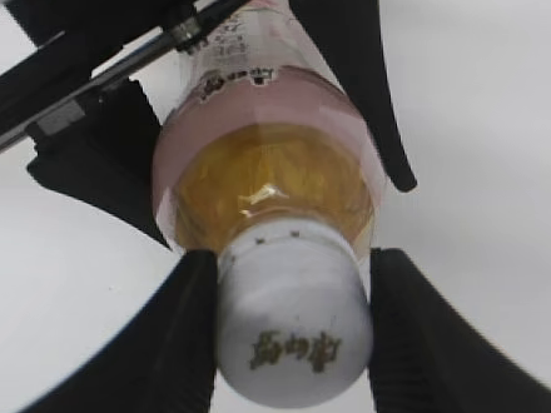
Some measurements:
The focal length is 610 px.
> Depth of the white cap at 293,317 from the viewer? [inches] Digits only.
3.9
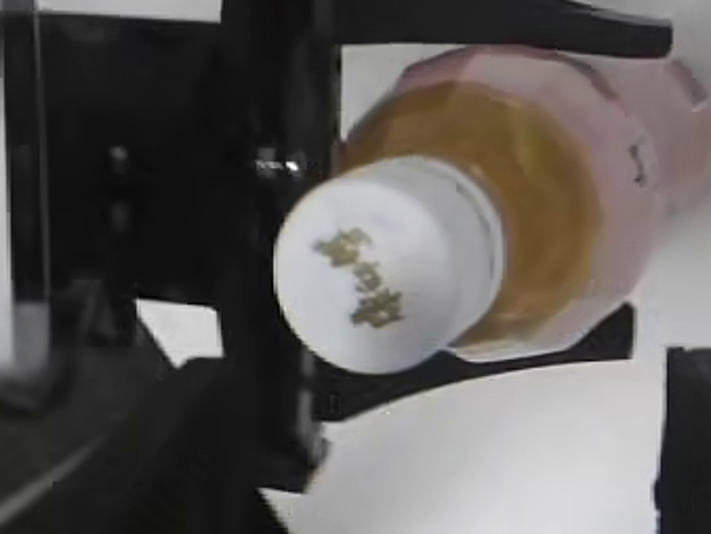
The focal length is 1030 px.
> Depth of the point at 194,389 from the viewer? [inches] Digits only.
4.3
